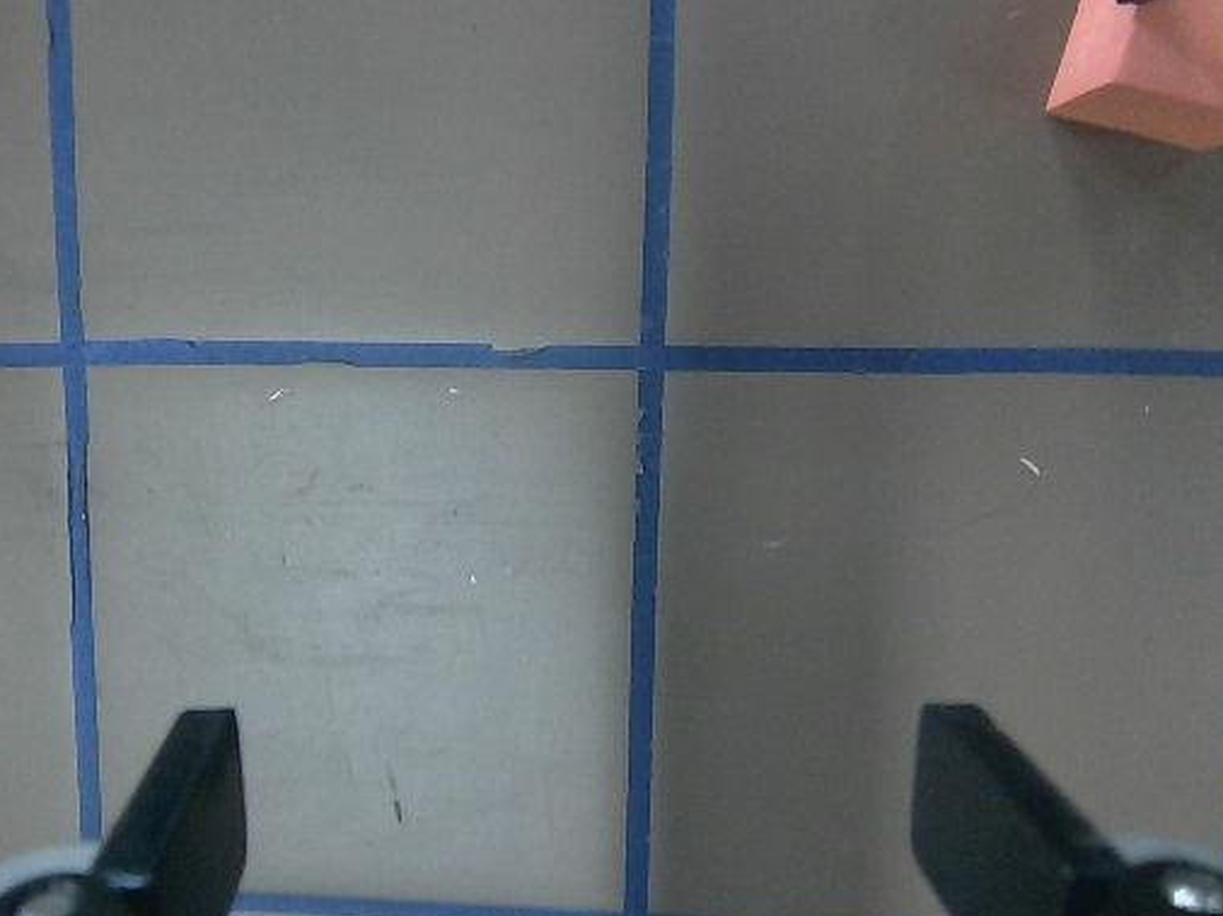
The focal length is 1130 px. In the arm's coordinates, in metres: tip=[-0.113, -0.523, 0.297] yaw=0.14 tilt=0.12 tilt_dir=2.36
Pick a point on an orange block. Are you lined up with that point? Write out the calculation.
Orange block: at (1156, 71)
Going straight down, the gripper lands at: (598, 475)
Error right in the image ≈ 0.181 m
Error up in the image ≈ 0.137 m
Image right, in the arm's axes = (cos(yaw), sin(yaw)) = (cos(0.14), sin(0.14)) = (0.990, 0.140)
Image up, in the arm's axes = (-sin(yaw), cos(yaw)) = (-0.140, 0.990)
Move = error right · image right + error up · image up = 0.181 · (0.990, 0.140) + 0.137 · (-0.140, 0.990) = (0.160, 0.161) m
Target = tip + move = (-0.113, -0.523) + (0.160, 0.161) = (0.047, -0.362) m
Length of the move = √(0.160² + 0.161²) = 0.227 m
Lined up (within 0.02 m)? 0.227 ≥ 0.02, so no
